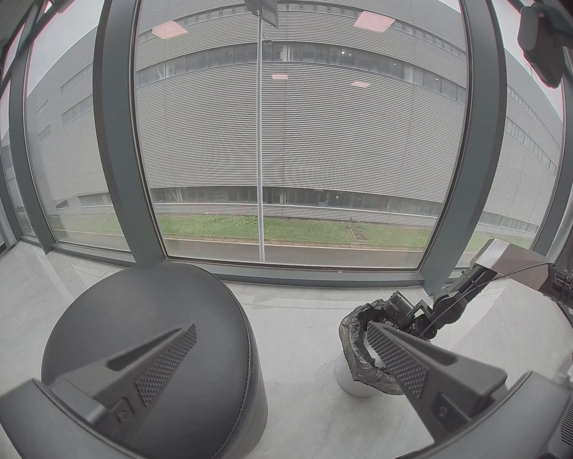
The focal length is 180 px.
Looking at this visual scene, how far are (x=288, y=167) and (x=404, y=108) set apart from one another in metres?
0.515

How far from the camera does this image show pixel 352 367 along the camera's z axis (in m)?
0.335

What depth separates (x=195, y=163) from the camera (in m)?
0.672

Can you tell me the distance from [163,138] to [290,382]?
3.341ft

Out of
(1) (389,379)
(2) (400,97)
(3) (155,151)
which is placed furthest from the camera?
(3) (155,151)

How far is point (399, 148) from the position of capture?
2.043 ft

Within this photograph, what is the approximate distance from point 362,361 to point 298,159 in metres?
0.661

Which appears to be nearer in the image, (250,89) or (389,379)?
(389,379)

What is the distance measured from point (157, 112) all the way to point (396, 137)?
96.1 centimetres

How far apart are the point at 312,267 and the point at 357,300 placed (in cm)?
26.7

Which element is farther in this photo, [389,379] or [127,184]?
[127,184]

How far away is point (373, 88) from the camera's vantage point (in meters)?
0.525

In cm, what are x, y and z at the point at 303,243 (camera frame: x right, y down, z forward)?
(7.7, 6.3, 83.8)

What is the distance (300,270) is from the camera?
0.864 meters

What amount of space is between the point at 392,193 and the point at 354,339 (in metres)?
0.611

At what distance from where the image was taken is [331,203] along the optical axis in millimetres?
745

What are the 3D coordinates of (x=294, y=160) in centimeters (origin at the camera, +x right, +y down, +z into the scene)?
(3.1, -26.0, 66.7)

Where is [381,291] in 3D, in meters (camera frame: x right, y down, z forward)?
(0.468, 0.303, 0.807)

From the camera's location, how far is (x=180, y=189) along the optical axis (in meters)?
0.723

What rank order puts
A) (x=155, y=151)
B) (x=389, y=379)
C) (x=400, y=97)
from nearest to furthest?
(x=389, y=379)
(x=400, y=97)
(x=155, y=151)

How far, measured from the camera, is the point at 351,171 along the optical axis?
2.226ft

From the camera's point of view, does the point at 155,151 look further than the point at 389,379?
Yes

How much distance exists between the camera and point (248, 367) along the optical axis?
0.147 m
